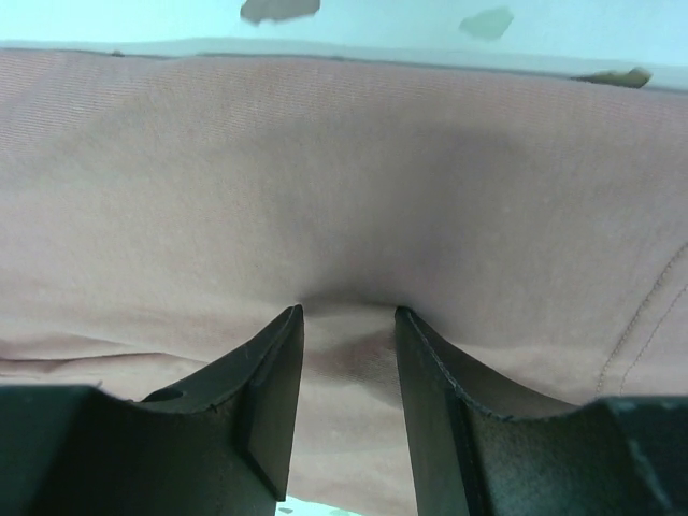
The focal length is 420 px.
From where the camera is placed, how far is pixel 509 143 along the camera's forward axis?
0.11 meters

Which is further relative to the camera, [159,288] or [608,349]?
[159,288]

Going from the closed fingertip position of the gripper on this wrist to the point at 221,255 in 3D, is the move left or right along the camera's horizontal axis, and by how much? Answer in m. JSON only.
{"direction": "left", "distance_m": 0.043}

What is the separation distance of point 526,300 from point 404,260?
41mm

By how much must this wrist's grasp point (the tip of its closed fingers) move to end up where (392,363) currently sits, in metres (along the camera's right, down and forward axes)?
(0.017, 0.020, 0.015)

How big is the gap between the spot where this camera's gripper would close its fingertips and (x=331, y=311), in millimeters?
6

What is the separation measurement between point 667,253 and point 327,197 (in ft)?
0.32

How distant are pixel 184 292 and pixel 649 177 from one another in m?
0.15

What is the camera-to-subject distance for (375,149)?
11.3 centimetres

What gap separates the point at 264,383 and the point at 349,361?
0.09 metres

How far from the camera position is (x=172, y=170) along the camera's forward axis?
12.9 cm

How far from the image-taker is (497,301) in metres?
0.13

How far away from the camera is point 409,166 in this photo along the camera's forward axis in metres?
0.11

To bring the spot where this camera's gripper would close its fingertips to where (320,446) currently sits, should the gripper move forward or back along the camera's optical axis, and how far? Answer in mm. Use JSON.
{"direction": "forward", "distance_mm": 56}

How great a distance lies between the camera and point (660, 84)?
94 mm

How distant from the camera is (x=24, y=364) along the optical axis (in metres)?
0.21

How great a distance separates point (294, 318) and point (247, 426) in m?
0.06

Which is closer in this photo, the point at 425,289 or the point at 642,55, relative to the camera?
the point at 642,55

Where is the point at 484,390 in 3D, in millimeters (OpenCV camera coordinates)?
(24, 23, 76)

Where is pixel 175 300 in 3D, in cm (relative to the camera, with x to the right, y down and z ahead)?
(-6.8, 1.4, 16.3)

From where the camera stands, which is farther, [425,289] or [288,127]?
[425,289]

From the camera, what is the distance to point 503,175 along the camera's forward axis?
0.368ft

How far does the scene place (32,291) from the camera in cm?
17.9

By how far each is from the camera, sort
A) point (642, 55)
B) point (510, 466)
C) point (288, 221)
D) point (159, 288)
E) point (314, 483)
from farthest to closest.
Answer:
1. point (314, 483)
2. point (159, 288)
3. point (288, 221)
4. point (642, 55)
5. point (510, 466)

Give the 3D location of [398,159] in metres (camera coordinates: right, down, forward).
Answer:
(0.012, -0.028, 0.113)

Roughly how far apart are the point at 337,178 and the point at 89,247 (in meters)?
0.10

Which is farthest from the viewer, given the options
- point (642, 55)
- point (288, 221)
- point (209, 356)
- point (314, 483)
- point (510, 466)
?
point (314, 483)
